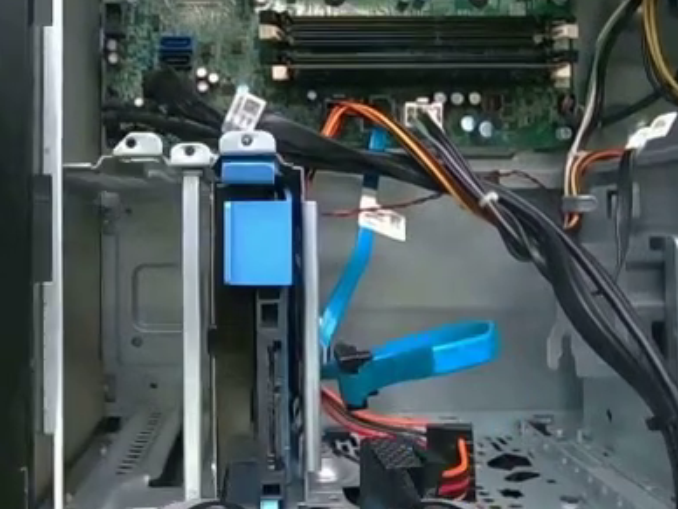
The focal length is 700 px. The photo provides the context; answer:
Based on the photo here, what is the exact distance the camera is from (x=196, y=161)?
21.0 cm

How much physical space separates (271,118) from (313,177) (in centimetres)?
3.6

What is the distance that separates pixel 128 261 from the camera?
36.1 centimetres

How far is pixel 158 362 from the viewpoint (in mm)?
365

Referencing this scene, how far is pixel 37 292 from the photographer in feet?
0.645

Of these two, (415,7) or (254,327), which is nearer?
(254,327)

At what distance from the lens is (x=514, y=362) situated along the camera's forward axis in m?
0.390

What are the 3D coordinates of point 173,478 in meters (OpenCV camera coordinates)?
(-0.062, 0.083, 0.259)

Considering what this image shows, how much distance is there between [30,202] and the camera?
19.3 centimetres

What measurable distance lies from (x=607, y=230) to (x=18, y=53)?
10.24 inches

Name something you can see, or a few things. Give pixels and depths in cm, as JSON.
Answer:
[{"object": "disk", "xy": [259, 247], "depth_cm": 21.4}]

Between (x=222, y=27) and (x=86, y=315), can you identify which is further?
(x=222, y=27)

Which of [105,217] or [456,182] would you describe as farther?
[105,217]

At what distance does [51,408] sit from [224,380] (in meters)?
0.053

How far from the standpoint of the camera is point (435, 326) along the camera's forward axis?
1.265 ft

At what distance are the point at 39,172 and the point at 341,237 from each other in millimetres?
201

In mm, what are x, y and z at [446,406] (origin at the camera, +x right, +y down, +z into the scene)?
(57, 81, 387)

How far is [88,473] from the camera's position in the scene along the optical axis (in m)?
0.264
